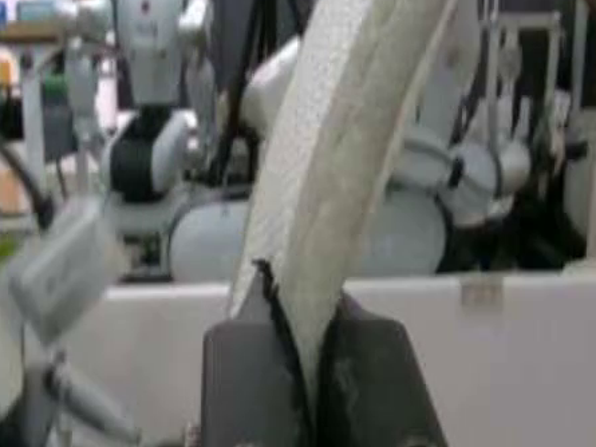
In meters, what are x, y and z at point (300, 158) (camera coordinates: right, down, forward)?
(0.000, -0.008, 0.110)

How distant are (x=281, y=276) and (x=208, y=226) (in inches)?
38.37

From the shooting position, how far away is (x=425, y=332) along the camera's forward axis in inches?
27.06

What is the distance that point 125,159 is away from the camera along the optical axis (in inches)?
82.78

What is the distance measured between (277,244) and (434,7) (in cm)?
3.8

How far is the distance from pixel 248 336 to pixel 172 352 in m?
0.508

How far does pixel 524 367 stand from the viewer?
0.711 metres

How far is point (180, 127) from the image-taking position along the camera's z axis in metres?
2.264

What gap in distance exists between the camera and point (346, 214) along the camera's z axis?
10.9 centimetres

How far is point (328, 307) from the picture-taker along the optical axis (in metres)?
0.111

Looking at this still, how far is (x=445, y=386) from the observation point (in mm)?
696

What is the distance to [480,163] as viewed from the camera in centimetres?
108.1

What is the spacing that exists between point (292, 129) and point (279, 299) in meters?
0.023

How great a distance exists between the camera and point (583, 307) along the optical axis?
715 mm

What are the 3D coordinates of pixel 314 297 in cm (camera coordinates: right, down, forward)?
(0.2, 0.9, 10.9)

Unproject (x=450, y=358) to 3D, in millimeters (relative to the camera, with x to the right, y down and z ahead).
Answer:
(158, 108, 697)
